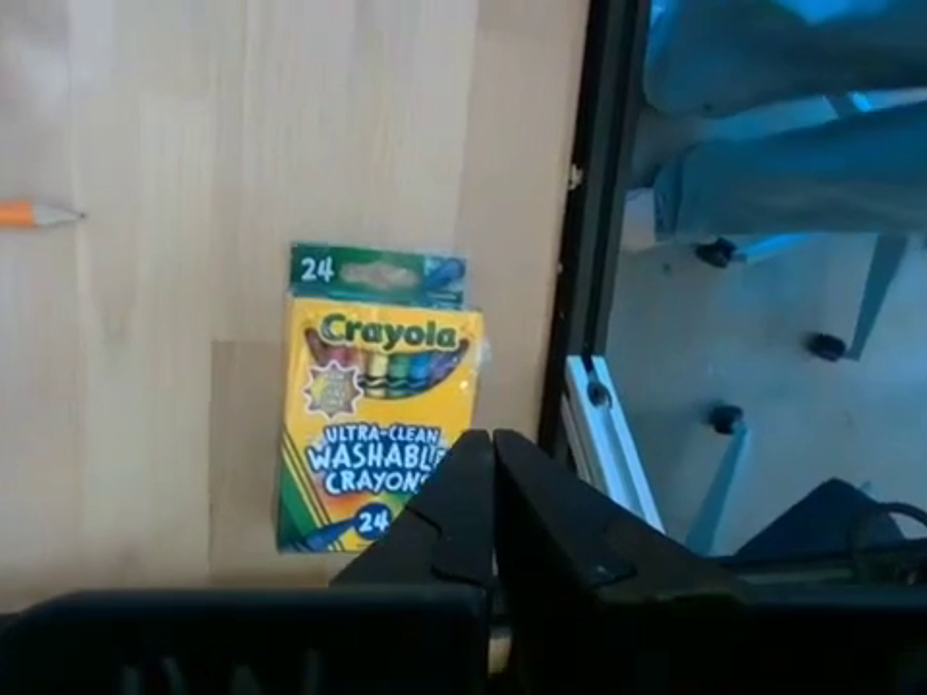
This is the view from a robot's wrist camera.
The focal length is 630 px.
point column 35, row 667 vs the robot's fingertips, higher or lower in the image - Lower.
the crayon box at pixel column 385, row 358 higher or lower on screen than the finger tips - Higher.
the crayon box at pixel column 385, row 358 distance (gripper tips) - 121 millimetres.
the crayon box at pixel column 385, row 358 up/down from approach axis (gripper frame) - Down 24 millimetres.
